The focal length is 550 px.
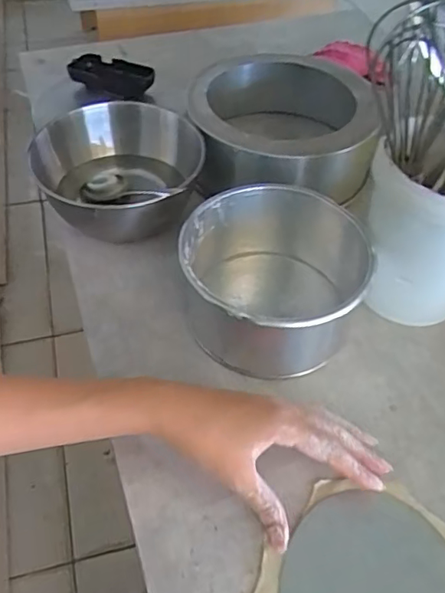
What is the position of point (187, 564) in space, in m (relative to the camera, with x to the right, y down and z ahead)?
(-0.022, 0.168, 0.352)

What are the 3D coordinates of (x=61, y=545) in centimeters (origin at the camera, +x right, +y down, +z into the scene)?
(-23.7, 36.7, 82.1)

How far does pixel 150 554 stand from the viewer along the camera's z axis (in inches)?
13.85

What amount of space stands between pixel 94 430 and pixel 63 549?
1.852 ft

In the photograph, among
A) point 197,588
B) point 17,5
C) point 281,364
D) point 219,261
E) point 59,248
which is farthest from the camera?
point 17,5

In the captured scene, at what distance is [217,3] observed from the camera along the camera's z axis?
1002mm

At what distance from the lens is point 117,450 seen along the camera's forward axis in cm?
39.3

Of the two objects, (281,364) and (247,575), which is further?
(281,364)

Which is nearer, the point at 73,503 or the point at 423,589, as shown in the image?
the point at 423,589

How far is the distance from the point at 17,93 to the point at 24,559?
1.23 meters

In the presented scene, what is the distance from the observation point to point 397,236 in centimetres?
41.5

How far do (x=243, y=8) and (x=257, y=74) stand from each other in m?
0.49

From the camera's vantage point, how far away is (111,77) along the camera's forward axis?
2.357ft

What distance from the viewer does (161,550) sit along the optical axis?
1.163 feet

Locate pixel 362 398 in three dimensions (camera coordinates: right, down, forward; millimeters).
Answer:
(110, 79, 436)

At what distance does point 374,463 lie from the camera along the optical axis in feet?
1.26

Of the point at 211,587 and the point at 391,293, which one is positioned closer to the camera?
the point at 211,587

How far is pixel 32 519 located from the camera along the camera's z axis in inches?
33.19

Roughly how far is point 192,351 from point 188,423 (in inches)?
4.05

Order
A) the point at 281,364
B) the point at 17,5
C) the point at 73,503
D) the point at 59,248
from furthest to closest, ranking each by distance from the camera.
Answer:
the point at 17,5
the point at 59,248
the point at 73,503
the point at 281,364

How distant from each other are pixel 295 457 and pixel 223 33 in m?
0.71

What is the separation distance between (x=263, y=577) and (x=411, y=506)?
0.11 meters

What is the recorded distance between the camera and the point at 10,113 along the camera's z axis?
1560 mm
